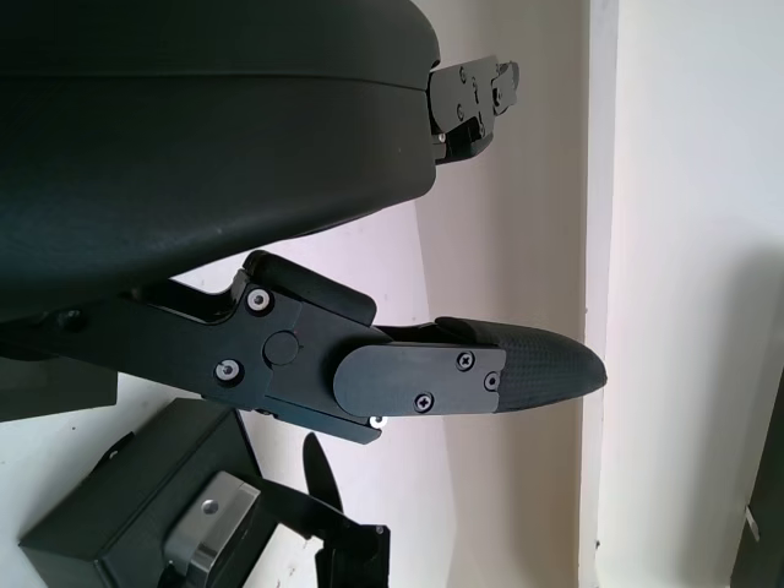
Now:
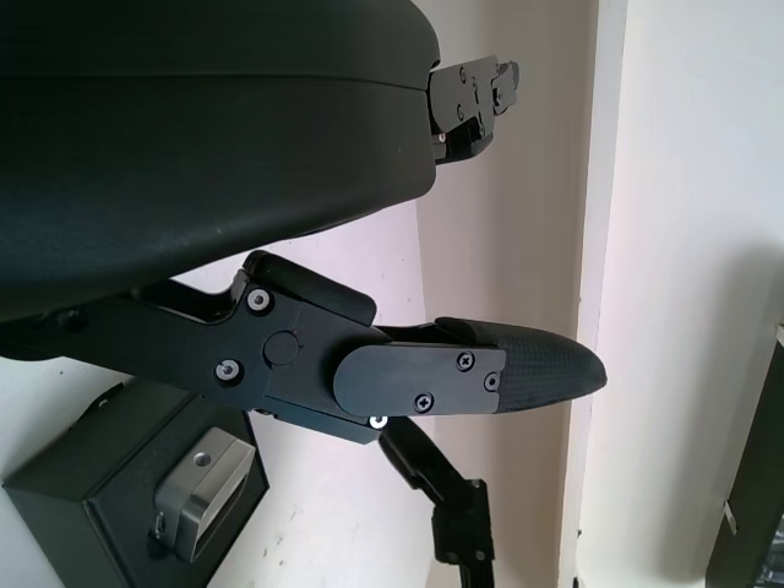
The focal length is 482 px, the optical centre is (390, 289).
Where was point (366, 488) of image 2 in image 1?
[379, 509]
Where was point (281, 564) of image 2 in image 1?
out of view
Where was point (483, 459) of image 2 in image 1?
[496, 472]
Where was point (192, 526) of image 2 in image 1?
[201, 575]
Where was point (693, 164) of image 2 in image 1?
[693, 172]
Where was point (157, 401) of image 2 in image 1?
[165, 451]
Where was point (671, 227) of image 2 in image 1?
[674, 234]
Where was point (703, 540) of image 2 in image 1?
[725, 547]
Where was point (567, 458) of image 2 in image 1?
[581, 469]
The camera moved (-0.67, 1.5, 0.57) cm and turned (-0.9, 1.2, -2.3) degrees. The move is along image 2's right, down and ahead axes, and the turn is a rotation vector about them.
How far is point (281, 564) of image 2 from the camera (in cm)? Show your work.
Match in image 1: out of view, so can't triangulate
Depth ≈ 33.7 cm
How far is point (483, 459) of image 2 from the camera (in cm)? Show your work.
Match in image 1: (496, 472)
Lens distortion: small
Corrected for the turn = (496, 472) rotated by (0.9, -1.2, 2.3) degrees = (478, 466)
Disparity in y = 466 - 459 = 7 px, too small to triangulate
Depth ≈ 79.6 cm
